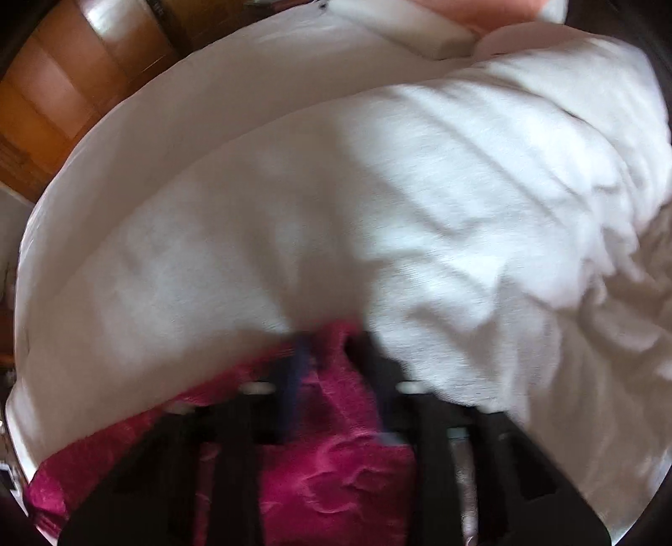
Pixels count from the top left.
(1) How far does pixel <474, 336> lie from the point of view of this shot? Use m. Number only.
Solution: 0.112
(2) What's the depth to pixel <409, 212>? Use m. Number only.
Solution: 0.125
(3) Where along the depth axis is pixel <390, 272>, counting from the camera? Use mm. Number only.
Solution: 121
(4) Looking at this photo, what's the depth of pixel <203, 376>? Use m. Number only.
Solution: 0.121
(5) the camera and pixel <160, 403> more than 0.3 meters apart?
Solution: Nope.
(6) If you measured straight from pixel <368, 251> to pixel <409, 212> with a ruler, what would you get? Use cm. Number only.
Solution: 3.0
